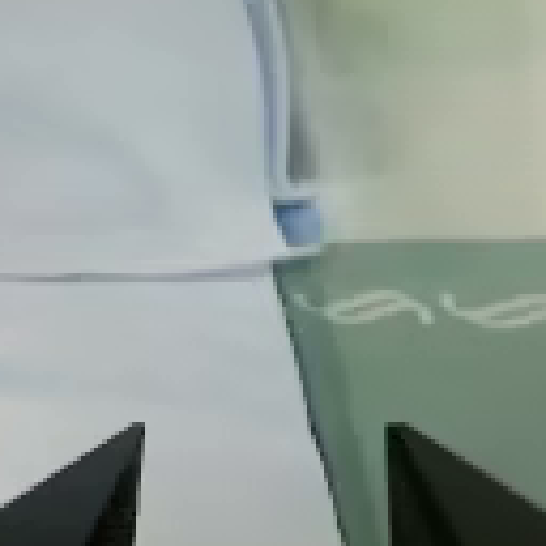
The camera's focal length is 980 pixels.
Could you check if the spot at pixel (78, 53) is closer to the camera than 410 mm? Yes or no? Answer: Yes.
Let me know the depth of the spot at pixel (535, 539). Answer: Approximately 14.1 cm.
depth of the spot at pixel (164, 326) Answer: Approximately 26.9 cm.
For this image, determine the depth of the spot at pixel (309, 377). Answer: Approximately 26.3 cm.
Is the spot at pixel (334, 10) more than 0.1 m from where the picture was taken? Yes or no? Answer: Yes.
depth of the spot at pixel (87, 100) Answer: Approximately 22.8 cm.
